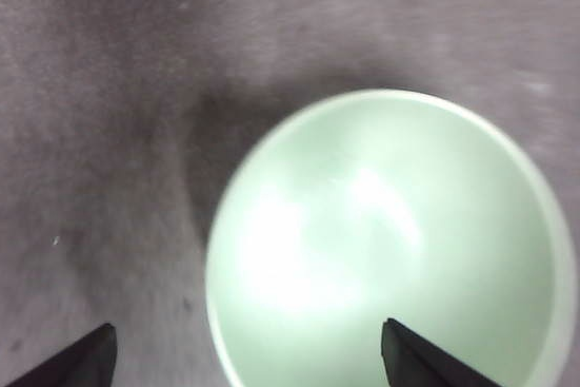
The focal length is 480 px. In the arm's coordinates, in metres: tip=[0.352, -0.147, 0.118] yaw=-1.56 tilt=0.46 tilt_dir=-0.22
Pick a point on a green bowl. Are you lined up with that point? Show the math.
Green bowl: pixel (384, 204)
Where the gripper would land: (237, 313)
Offset right in the picture ≈ 0.070 m
Offset up in the picture ≈ 0.045 m
Picture right, in the arm's axes = (cos(yaw), sin(yaw)) = (cos(-1.56), sin(-1.56)) = (0.011, -1.000)
Picture up, in the arm's axes = (-sin(yaw), cos(yaw)) = (1.000, 0.011)
Move = offset right × picture right + offset up × picture up = 0.070 × (0.011, -1.000) + 0.045 × (1.000, 0.011) = (0.046, -0.070) m
Goal = tip + move = (0.352, -0.147) + (0.046, -0.070) = (0.398, -0.217) m
Length of the move = √(0.046² + (-0.070)²) = 0.084 m
Lined up (within 0.02 m)? 0.084 ≥ 0.02, so no
